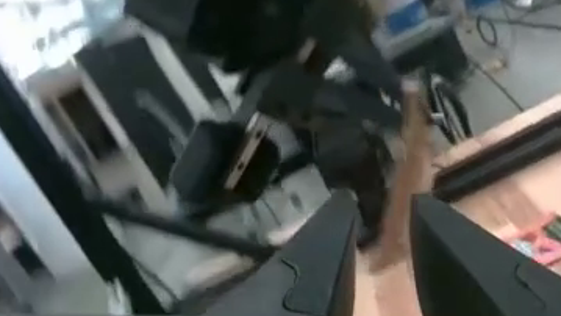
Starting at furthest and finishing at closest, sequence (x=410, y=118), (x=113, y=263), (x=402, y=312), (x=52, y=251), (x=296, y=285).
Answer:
(x=52, y=251)
(x=113, y=263)
(x=402, y=312)
(x=410, y=118)
(x=296, y=285)

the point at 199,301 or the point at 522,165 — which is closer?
the point at 522,165

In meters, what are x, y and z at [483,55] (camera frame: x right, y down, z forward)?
(1.606, -0.807, 3.831)

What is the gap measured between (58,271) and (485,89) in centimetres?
330.5

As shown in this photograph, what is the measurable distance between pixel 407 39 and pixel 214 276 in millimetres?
611

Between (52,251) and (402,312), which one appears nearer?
(402,312)

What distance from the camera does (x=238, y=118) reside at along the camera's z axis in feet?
0.893

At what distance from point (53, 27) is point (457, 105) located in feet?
10.912

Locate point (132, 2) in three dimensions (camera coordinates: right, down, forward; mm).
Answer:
(-68, -72, 236)

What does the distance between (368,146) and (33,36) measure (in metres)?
3.826

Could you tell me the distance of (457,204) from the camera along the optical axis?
651 mm

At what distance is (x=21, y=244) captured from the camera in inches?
153.53

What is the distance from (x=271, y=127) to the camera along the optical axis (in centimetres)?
27.7

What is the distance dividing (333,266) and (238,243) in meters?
0.635

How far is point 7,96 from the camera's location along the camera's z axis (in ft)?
2.120

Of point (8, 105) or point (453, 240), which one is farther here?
point (8, 105)

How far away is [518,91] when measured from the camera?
3024 mm

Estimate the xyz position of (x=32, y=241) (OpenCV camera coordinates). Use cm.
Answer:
(-175.3, 58.6, 384.8)

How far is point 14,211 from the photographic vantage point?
3.780 m

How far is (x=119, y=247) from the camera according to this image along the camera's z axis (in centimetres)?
71.3

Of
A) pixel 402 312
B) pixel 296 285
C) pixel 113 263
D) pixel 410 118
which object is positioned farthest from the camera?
pixel 113 263

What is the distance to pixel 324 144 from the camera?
2.151 ft
